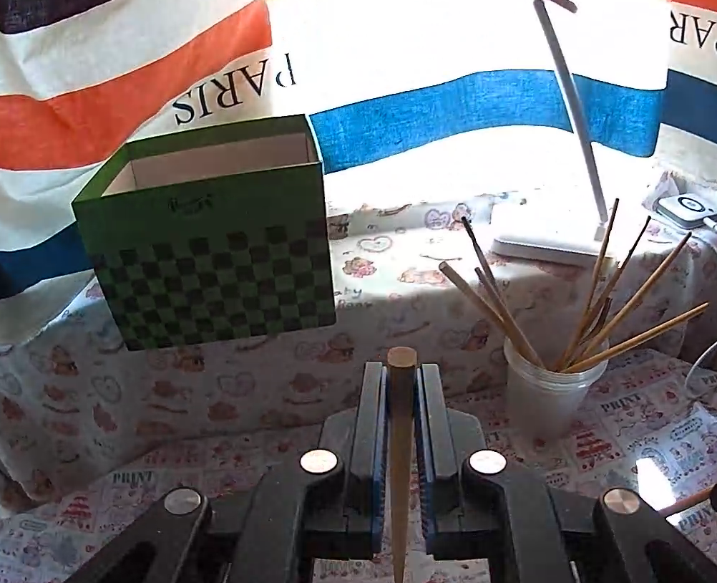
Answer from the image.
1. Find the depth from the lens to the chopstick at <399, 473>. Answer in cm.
The chopstick at <399, 473> sits about 12.7 cm away.
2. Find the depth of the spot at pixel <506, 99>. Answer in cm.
The spot at pixel <506, 99> sits about 39.2 cm away.
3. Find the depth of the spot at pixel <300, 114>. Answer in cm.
The spot at pixel <300, 114> sits about 36.4 cm away.
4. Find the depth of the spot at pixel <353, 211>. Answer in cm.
The spot at pixel <353, 211> sits about 43.8 cm away.
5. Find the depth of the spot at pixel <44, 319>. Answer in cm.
The spot at pixel <44, 319> sits about 33.9 cm away.
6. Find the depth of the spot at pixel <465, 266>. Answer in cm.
The spot at pixel <465, 266> sits about 39.2 cm away.
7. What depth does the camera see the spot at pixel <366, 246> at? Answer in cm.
That's 43.0 cm.
